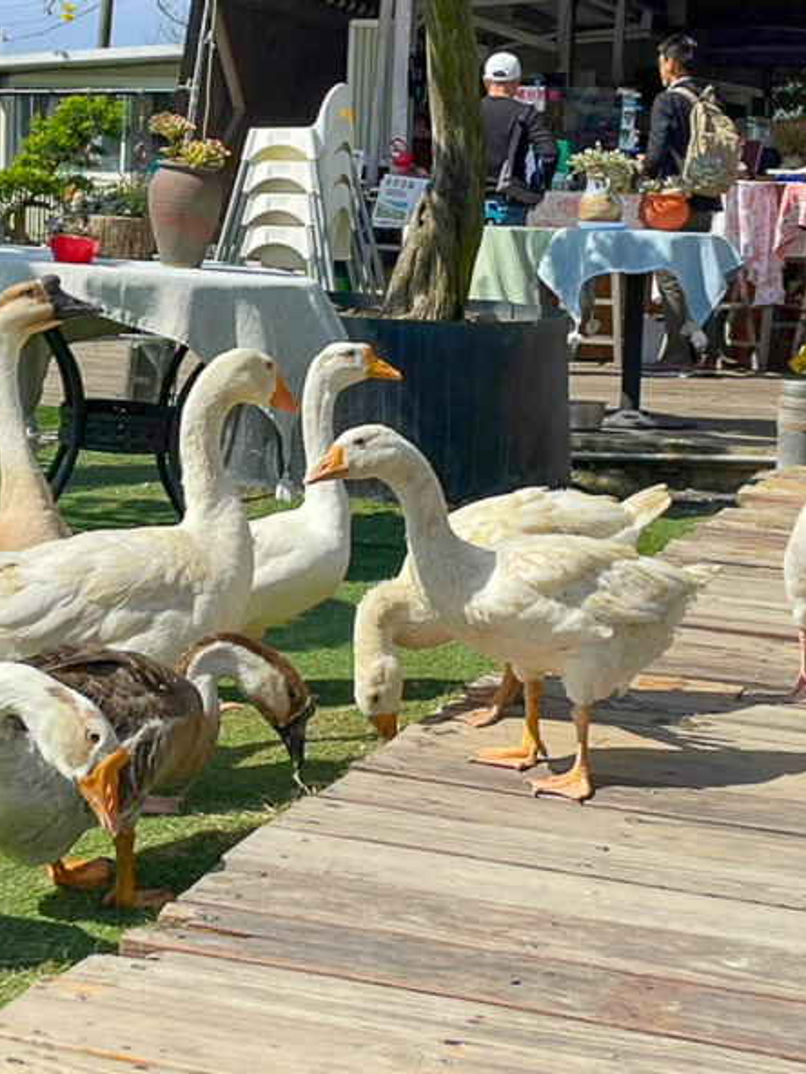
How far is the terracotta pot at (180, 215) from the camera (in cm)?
687.1
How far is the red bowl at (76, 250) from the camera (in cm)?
645.7
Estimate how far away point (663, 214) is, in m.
9.641
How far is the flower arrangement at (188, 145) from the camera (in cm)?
701.6
